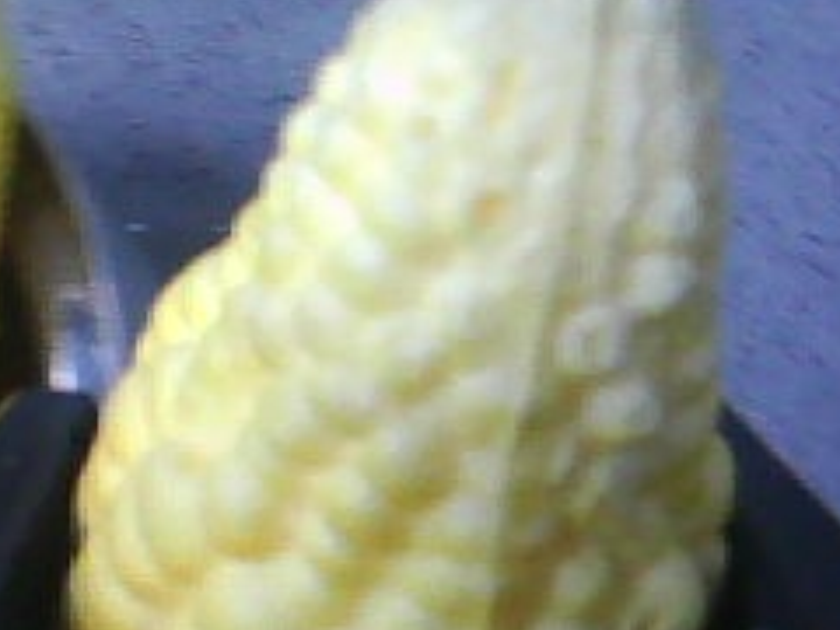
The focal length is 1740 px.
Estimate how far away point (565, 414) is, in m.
0.087
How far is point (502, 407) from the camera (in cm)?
8.6
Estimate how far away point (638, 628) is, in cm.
8.8
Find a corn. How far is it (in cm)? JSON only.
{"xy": [411, 477], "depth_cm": 8.6}
